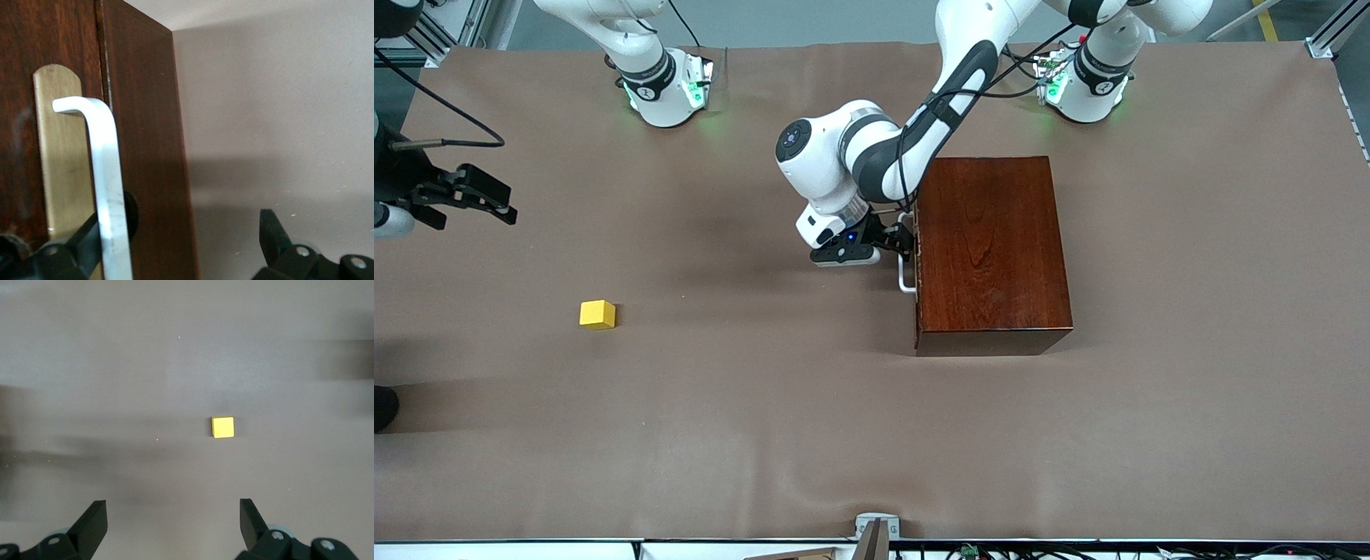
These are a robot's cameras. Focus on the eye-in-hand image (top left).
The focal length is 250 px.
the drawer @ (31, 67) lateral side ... left
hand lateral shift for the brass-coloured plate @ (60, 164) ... 0.069 m to the left
